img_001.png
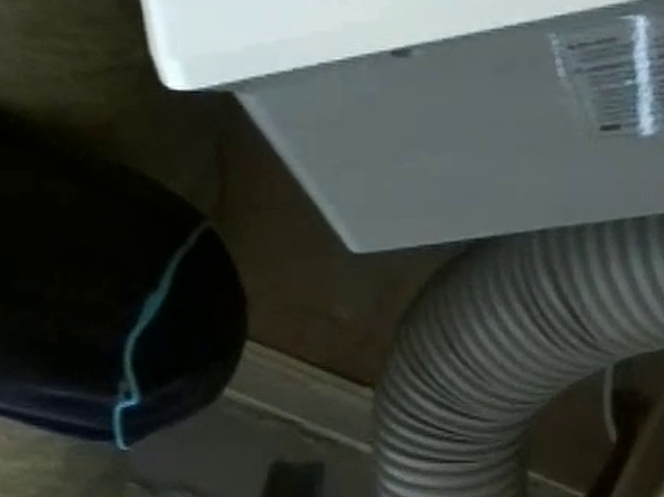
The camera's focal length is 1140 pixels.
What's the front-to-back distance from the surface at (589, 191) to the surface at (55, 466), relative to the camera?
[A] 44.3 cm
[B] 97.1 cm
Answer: [A] 44.3 cm
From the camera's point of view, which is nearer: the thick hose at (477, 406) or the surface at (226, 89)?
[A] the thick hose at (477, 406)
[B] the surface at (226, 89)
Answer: [B] the surface at (226, 89)
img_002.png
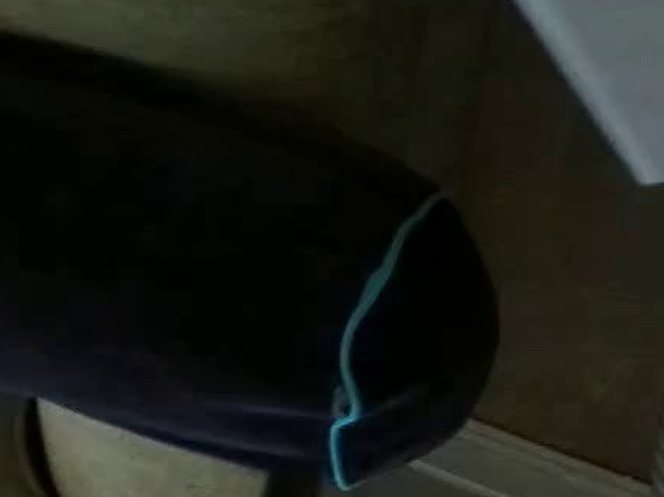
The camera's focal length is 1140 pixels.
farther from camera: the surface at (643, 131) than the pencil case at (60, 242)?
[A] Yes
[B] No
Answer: [B] No
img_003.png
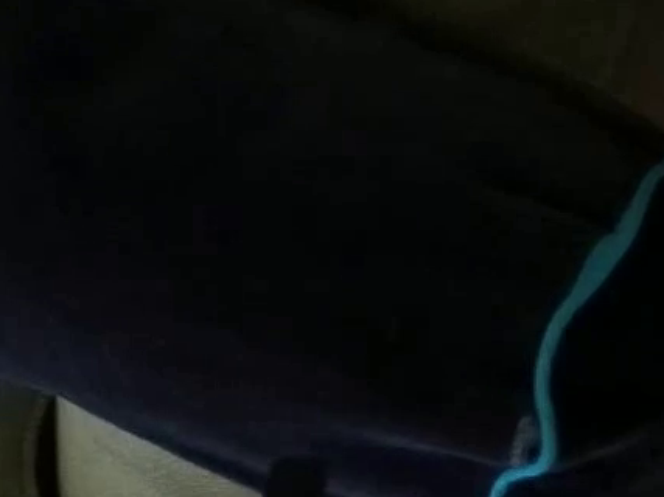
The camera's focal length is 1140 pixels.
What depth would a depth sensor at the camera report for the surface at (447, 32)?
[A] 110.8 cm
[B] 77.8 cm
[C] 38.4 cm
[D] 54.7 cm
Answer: [C] 38.4 cm
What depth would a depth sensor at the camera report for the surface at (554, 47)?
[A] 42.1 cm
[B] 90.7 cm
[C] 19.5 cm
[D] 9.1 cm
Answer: [A] 42.1 cm
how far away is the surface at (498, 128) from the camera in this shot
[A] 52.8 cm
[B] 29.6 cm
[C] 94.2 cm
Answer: [B] 29.6 cm
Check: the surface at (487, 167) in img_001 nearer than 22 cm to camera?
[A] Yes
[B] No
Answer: [B] No
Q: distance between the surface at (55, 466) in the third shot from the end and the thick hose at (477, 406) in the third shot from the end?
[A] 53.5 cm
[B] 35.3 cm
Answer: [B] 35.3 cm
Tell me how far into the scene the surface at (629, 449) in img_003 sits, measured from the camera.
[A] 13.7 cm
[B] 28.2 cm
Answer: [B] 28.2 cm
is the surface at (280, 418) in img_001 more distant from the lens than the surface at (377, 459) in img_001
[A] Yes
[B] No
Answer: [A] Yes
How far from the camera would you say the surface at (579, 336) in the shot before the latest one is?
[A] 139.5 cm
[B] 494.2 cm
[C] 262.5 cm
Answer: [A] 139.5 cm
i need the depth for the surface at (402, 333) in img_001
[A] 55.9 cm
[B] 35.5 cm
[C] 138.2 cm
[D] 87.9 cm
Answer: [D] 87.9 cm
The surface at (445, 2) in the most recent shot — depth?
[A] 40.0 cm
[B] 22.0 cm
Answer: [A] 40.0 cm
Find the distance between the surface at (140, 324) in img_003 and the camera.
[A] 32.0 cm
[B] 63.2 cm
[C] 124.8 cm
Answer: [A] 32.0 cm
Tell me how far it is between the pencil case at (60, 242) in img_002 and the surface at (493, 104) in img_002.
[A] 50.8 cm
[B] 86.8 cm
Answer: [B] 86.8 cm
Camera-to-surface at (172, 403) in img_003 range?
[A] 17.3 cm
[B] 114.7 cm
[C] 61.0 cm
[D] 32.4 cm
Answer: [D] 32.4 cm
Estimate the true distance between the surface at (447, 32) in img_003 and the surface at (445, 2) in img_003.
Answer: 2.0 cm.
